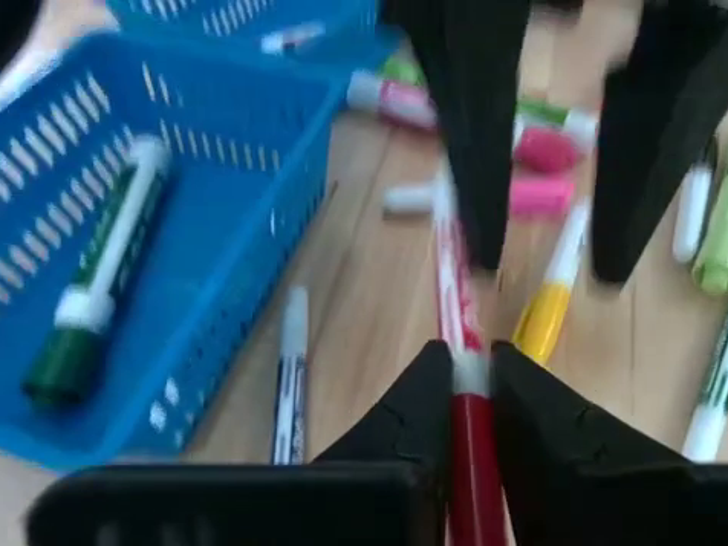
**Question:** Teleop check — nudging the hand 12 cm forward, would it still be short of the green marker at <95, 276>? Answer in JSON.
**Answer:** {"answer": false}

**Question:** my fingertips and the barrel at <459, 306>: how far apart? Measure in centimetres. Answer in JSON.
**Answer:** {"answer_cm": 1.4}

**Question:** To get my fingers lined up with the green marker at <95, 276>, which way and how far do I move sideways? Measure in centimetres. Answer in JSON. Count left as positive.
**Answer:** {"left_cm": 13.1}

